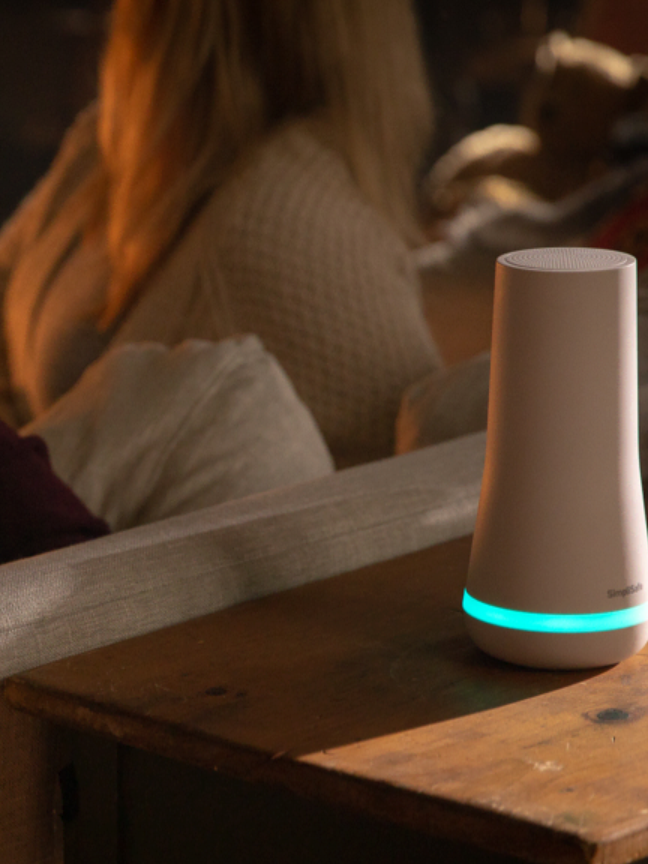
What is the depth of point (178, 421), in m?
2.21
